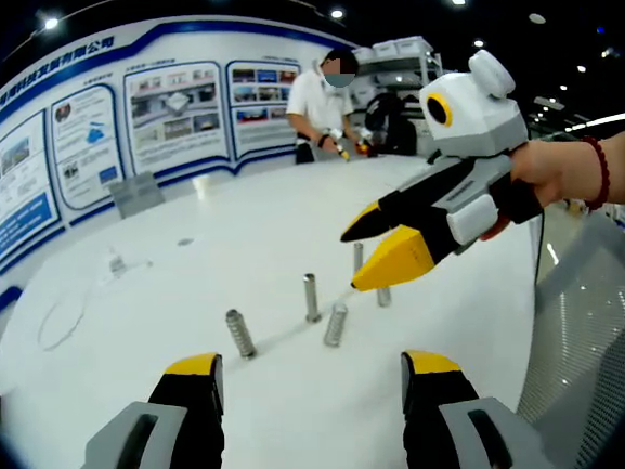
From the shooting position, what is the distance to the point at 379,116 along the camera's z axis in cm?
217.9

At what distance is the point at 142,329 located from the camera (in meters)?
0.22

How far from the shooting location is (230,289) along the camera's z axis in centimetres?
30.0

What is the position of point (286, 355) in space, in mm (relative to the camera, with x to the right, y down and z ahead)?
(-25, 116, 198)

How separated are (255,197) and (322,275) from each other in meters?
0.50

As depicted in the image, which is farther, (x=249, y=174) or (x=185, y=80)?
(x=249, y=174)

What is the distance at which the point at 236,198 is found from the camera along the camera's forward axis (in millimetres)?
743

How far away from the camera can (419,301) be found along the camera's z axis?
24.6 cm

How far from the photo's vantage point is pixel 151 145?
1.56 m

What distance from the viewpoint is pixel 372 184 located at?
778 mm

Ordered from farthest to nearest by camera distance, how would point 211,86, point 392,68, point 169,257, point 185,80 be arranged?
point 392,68 > point 211,86 > point 185,80 > point 169,257

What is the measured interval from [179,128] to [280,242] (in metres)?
1.99

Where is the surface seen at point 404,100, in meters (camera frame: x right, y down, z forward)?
(0.953, -1.403, 1.953)

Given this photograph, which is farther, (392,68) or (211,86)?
(392,68)

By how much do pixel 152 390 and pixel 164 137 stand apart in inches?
84.69

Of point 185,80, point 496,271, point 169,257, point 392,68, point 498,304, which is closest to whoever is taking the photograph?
point 498,304

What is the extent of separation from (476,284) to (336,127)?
1.45 meters

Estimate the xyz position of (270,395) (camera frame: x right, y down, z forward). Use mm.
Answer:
(-35, 136, 157)

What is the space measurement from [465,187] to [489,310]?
0.647ft

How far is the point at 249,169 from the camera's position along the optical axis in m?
2.36

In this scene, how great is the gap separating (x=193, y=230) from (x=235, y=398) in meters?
0.47

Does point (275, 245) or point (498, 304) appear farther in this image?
point (275, 245)

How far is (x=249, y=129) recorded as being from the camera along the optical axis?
218.8 centimetres
